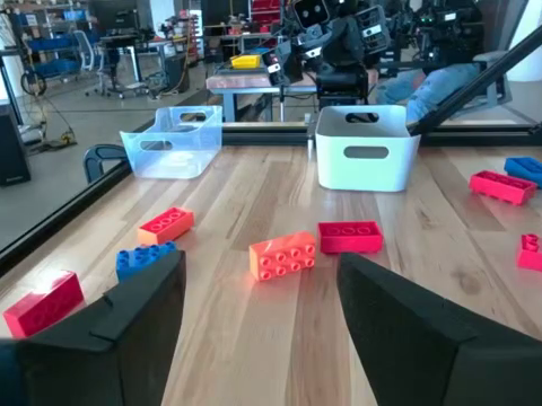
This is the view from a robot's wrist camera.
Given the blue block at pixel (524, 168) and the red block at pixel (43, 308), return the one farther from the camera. blue block
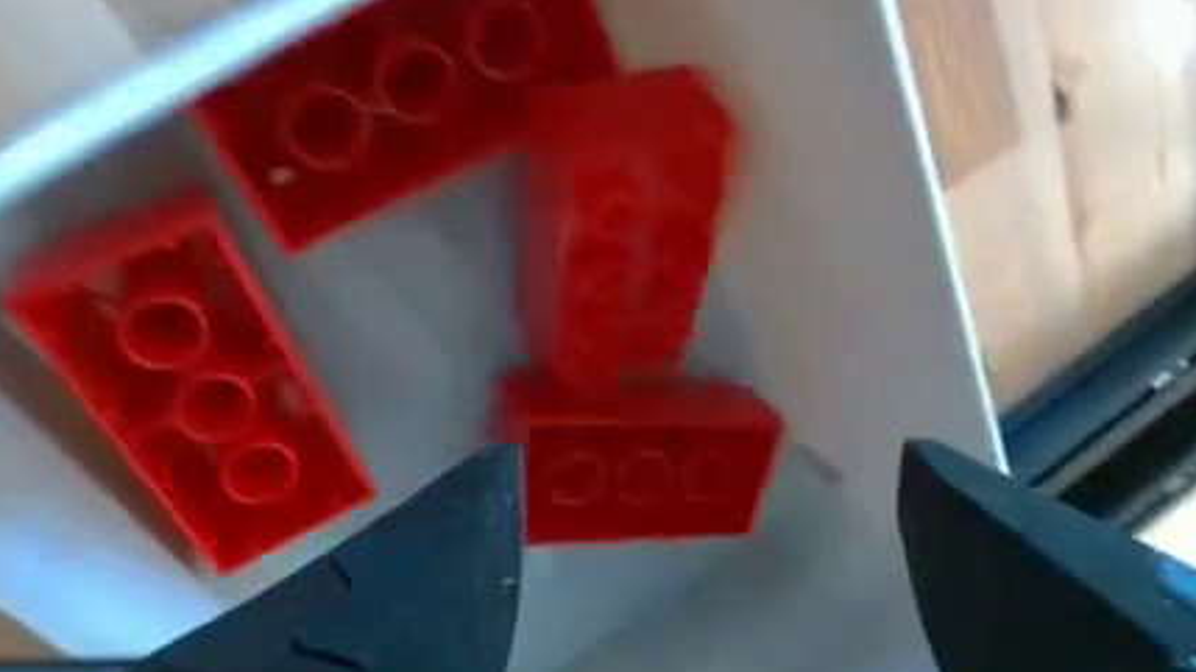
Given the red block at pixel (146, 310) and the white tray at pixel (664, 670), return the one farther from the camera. white tray
